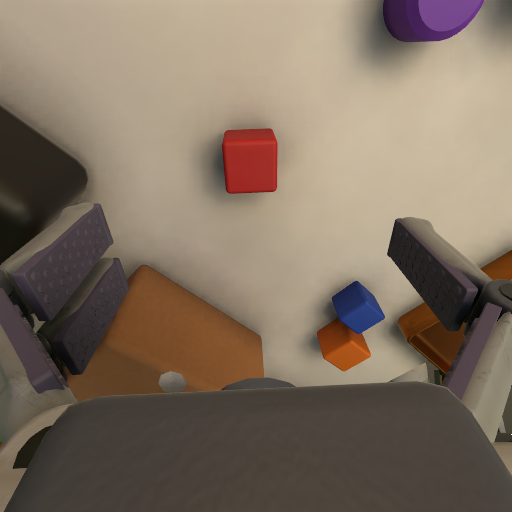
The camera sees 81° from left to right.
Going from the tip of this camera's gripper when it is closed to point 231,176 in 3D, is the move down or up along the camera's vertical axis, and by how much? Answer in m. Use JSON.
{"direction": "up", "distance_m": 0.045}

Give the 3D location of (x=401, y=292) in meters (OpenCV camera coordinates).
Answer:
(0.145, 0.036, 0.300)

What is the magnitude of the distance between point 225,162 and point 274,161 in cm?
3.0

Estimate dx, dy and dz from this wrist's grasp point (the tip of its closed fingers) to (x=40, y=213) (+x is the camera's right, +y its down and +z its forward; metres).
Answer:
(-0.115, -0.017, 0.029)

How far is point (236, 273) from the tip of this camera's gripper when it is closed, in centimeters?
14.8

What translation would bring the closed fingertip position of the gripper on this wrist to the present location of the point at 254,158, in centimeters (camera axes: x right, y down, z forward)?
(0.0, -5.4, 5.2)

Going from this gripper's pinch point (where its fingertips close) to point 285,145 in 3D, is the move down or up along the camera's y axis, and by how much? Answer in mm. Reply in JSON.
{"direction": "up", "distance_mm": 73}

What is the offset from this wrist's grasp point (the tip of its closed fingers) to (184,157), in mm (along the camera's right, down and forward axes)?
(-51, -65, 84)

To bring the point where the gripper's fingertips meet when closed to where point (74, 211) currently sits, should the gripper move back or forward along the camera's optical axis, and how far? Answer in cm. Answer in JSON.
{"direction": "back", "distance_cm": 2.2}

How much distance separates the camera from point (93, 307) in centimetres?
11.2

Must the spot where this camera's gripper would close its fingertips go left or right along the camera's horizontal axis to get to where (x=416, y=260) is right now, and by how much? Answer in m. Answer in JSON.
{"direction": "right", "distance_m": 0.062}

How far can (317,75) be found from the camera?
7.50 inches

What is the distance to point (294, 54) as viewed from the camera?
184 millimetres

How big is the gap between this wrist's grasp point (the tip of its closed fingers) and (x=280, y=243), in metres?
0.130

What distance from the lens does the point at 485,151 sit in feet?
0.729

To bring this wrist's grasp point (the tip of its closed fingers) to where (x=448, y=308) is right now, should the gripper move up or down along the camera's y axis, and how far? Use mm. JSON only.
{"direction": "down", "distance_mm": 23}

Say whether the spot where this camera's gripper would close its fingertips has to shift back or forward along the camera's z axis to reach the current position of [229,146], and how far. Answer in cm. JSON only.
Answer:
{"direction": "forward", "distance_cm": 4.8}

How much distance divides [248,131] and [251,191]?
4.0cm

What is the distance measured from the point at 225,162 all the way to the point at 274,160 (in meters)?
0.030

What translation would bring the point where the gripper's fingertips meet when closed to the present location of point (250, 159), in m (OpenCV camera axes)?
(-0.002, -0.054, 0.052)
